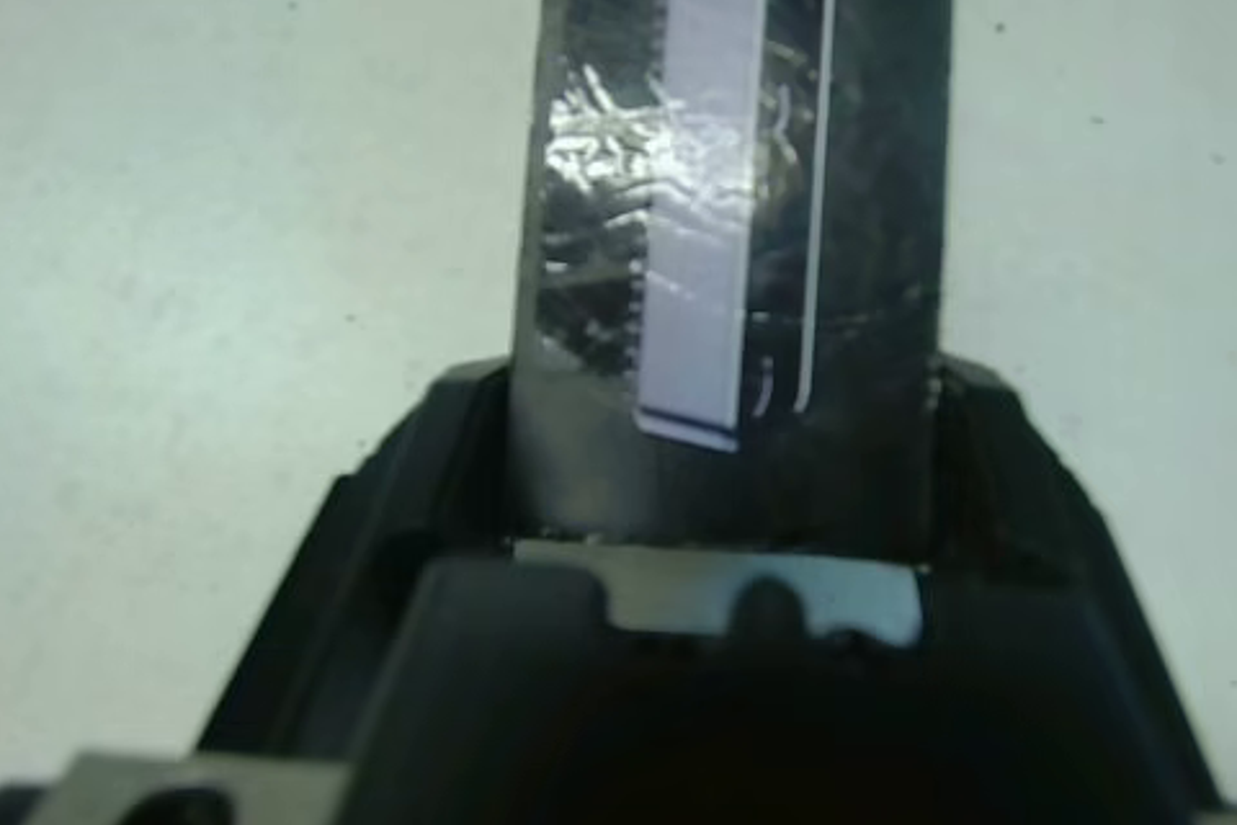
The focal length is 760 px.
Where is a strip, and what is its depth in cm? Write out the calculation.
Pixel: (715, 127)
Opposite edges: (657, 126), (757, 133)
Size in pixels = sqrt((757 - 657)^2 + (133 - 126)^2) = 100 px
Physical size: about 1.3 cm
Distance = focal length * physical size / size in pixels = 760 * 1.3 / 100 = 9.9 cm
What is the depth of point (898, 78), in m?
0.105
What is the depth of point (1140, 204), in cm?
18.4
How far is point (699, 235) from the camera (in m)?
0.098
